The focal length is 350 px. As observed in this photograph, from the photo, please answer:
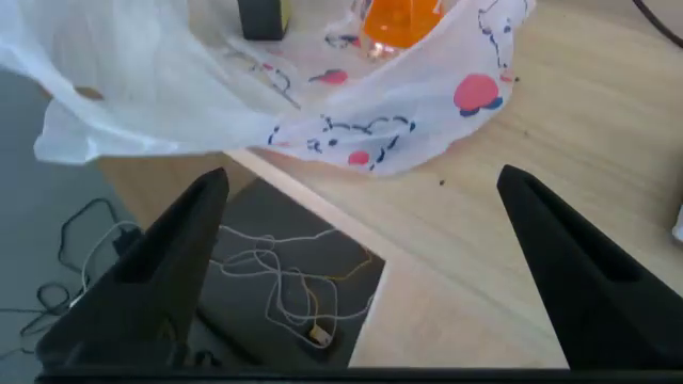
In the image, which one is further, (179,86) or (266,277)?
(266,277)

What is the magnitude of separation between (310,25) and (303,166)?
0.12 meters

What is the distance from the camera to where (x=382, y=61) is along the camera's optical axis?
0.23 meters

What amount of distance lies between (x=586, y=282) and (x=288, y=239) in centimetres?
108.7

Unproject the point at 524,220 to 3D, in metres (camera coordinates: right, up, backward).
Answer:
(0.058, -0.008, -0.109)

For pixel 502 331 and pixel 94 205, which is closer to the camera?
pixel 502 331

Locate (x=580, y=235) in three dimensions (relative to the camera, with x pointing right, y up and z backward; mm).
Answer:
(63, -11, -91)

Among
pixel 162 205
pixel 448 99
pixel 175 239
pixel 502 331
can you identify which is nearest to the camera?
pixel 175 239

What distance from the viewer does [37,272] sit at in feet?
3.51

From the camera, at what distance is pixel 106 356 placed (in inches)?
2.27

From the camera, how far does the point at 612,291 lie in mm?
74

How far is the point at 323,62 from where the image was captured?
0.735ft

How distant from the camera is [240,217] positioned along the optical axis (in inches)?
46.55

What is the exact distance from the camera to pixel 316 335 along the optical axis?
999 mm

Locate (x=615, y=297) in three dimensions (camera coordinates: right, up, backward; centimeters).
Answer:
(5.8, -2.2, -7.3)

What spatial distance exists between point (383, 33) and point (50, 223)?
1355 mm

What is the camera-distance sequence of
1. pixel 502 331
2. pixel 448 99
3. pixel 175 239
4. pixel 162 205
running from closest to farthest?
pixel 175 239, pixel 502 331, pixel 448 99, pixel 162 205

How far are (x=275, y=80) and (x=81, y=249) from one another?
4.046 ft

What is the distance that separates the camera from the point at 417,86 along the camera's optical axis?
7.71 inches

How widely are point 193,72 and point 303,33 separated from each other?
0.09 m

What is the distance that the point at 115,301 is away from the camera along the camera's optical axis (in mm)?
68

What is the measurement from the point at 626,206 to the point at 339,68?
0.18 metres

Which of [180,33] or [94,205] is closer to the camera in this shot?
[180,33]
